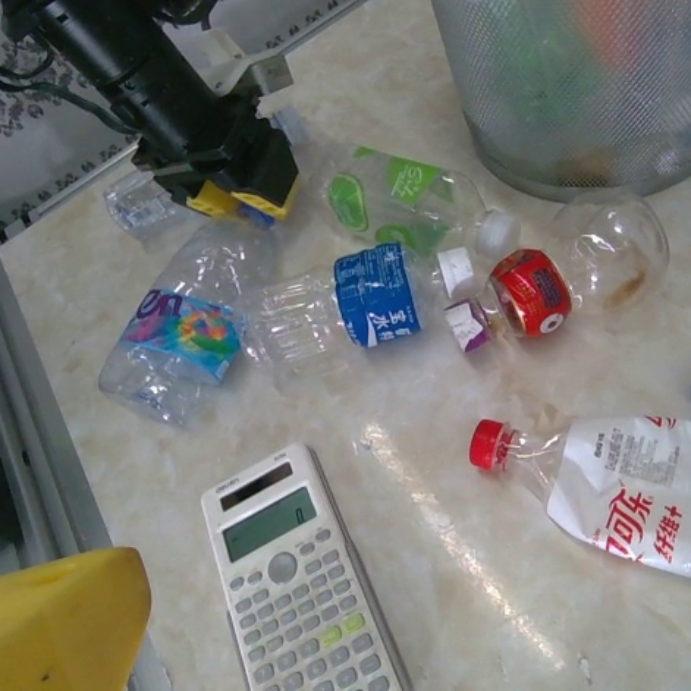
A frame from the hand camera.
If a wiper moved leftward across the whole photo, which would it pass later, the red cap at <489, 445> or the grey calculator? The grey calculator
Which image half, right or left, should the arm drop a lid in so it shares a side with the part of the bin at <605, 88>? Right
If the left side of the image is trimmed away right up to the gripper, is the grey calculator removed? Yes
